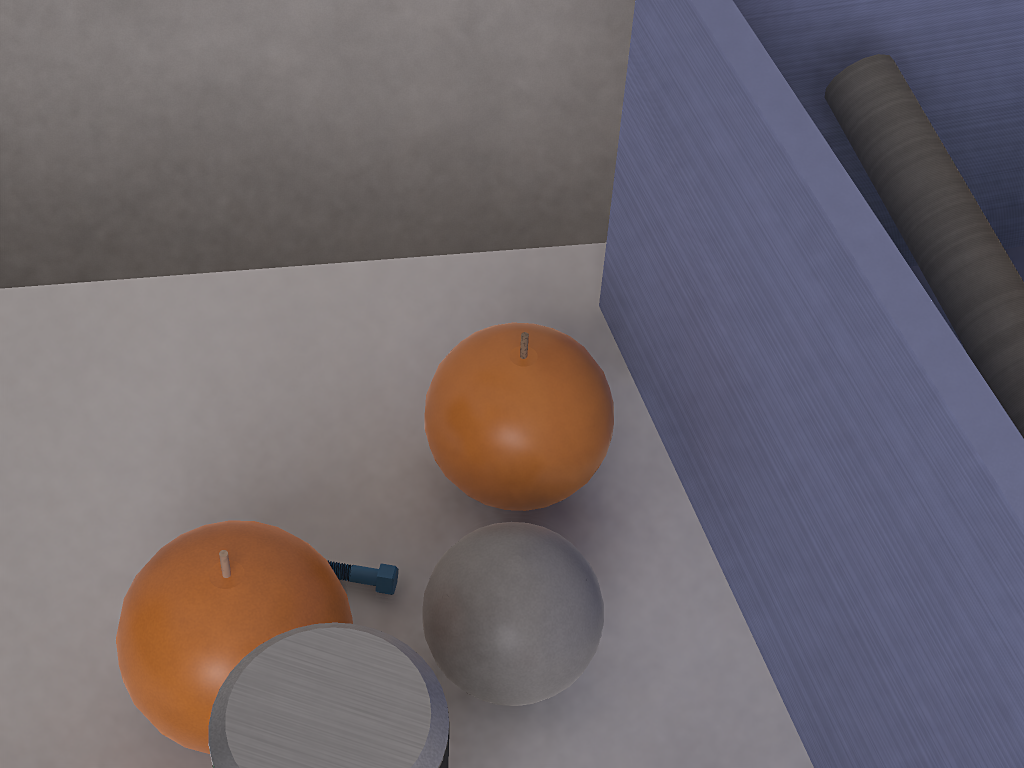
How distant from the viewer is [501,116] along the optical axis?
34.83 inches

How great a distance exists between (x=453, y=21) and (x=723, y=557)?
40.1 centimetres

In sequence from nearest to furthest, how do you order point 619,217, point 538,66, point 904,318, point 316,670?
point 316,670 < point 904,318 < point 619,217 < point 538,66

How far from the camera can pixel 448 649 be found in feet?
1.551

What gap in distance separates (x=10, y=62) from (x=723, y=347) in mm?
473

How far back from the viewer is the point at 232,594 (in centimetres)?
44.9

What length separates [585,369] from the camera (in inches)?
20.75

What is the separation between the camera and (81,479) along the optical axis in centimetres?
55.5

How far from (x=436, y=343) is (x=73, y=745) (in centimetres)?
20.6

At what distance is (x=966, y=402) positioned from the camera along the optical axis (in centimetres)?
36.8

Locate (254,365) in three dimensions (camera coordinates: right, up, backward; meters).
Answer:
(-0.097, 0.007, -0.596)

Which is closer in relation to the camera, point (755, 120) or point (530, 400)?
point (755, 120)

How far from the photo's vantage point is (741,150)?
45.7 centimetres

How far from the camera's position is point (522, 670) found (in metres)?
0.467

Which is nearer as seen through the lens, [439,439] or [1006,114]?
[439,439]

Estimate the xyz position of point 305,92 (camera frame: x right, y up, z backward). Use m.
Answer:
(-0.112, 0.158, -0.851)

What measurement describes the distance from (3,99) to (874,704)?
58.4 centimetres
